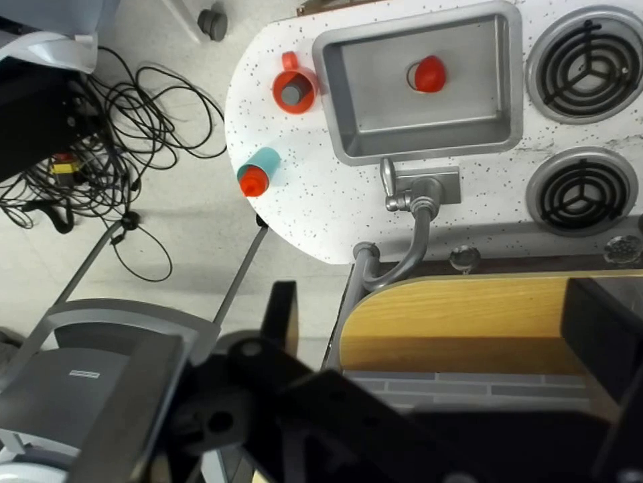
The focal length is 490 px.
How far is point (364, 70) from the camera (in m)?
0.689
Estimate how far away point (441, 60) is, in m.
0.662
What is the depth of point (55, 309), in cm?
126.1
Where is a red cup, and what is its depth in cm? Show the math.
Pixel: (295, 82)
Edges: (287, 112), (301, 67)
Apparent size = √((301 - 287)² + (112 - 67)²) = 47 px
Actual size ≈ 5.7 cm
Distance = focal length × actual size / apparent size = 490 × 5.7 / 47 = 59.4 cm
